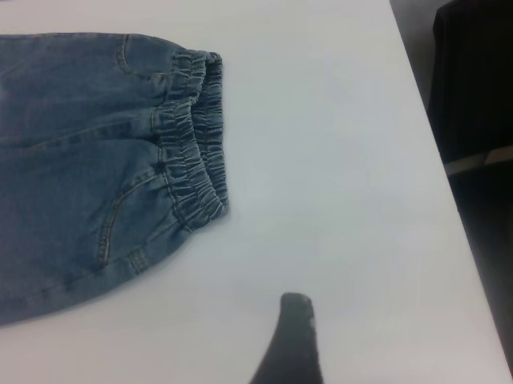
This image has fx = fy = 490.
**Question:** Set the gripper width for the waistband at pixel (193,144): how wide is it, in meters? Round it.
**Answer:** 0.07 m.

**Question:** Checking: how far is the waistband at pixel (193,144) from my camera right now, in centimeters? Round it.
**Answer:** 50 cm.

